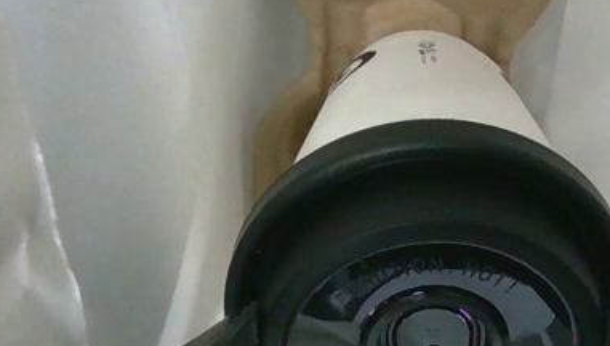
Check: the spot at (412,154) nearer than 31 cm to camera? Yes
What's the straight distance from the spot at (208,287) over to the spot at (412,154)? [centimetres] 21.9 cm
How do the spot at (447,136) and the spot at (144,111) compare, which is closer to the camera? The spot at (447,136)
